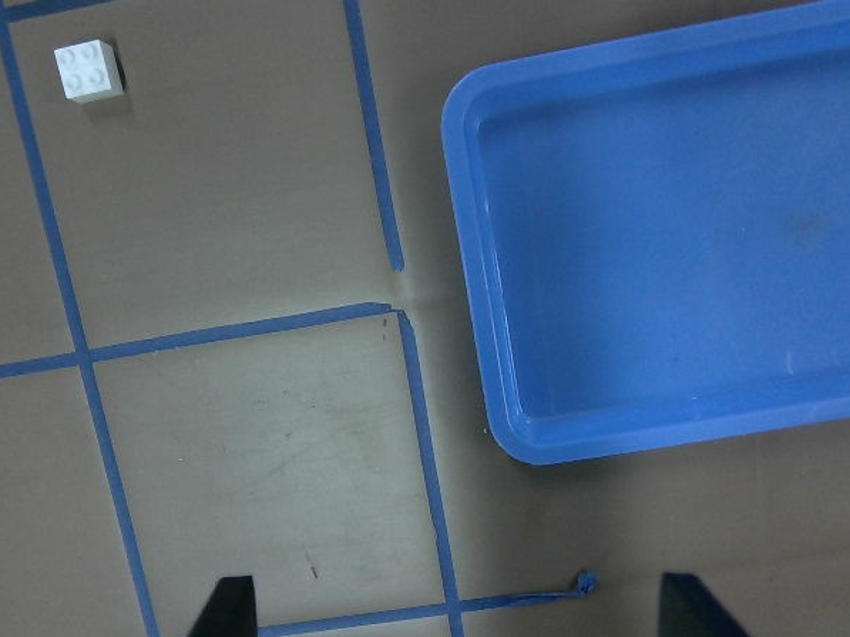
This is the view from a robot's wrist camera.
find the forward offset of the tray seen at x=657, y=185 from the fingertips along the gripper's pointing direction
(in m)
0.311 m.
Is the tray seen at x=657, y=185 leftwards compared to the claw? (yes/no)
No.
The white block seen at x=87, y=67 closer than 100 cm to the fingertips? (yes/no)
Yes.
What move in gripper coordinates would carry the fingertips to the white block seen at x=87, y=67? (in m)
Left: 0.230 m, up: 0.210 m, forward: 0.304 m.
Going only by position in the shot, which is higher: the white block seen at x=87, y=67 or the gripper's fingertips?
The white block seen at x=87, y=67.
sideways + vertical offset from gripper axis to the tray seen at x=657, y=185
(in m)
Right: 0.155 m, up: 0.132 m.
